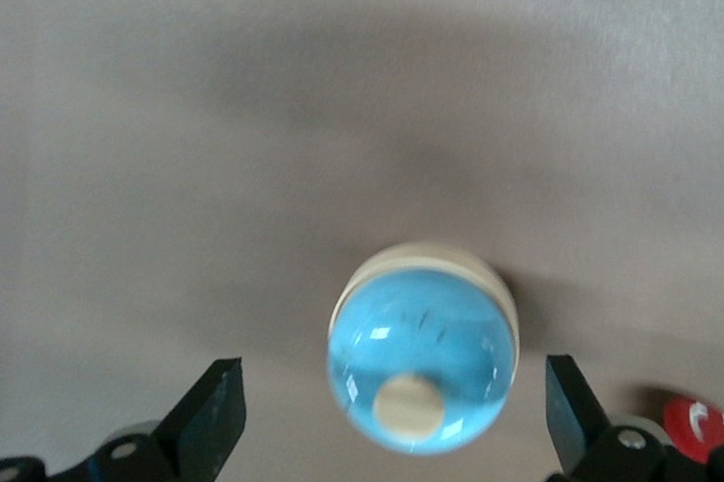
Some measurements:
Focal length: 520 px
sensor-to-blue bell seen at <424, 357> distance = 14 cm.
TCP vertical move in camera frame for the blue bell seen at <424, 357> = Up.
